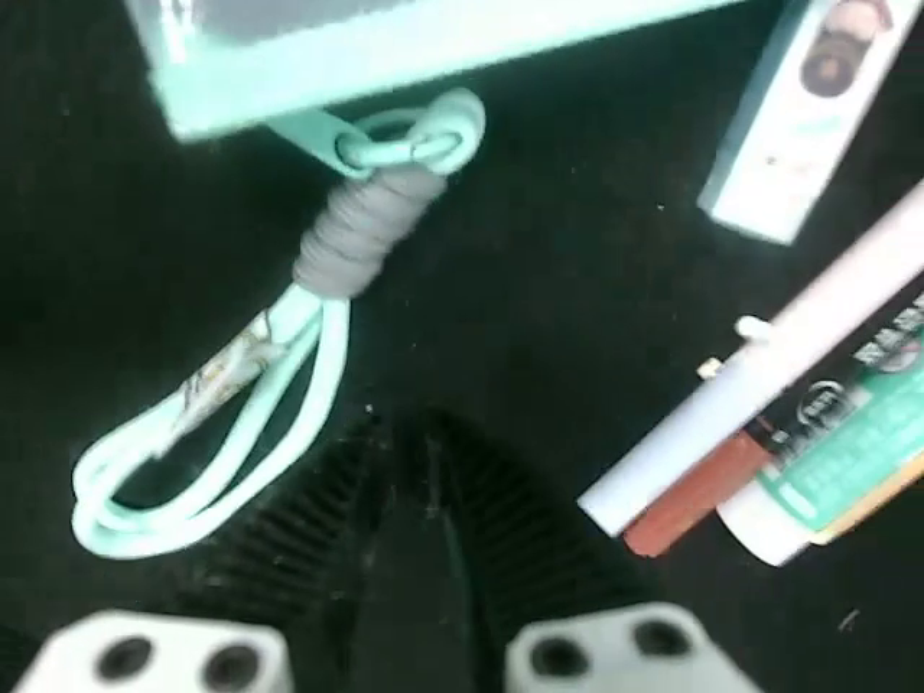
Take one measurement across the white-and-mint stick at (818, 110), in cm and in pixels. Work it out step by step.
Real size ≈ 2.0 cm
Edge pixels: (753, 76), (857, 131)
Apparent size = sqrt((857 - 753)^2 + (131 - 76)^2) = 118 px
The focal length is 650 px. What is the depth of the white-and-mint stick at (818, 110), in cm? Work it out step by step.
Depth = focal length * real size / apparent size = 650 * 2.0 / 118 = 11.0 cm
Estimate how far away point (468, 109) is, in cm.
11.7
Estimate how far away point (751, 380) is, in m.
0.14
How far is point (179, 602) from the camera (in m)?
0.08
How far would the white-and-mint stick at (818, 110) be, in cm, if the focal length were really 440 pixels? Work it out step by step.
Depth = focal length * real size / apparent size = 440 * 2.0 / 118 = 7.5 cm
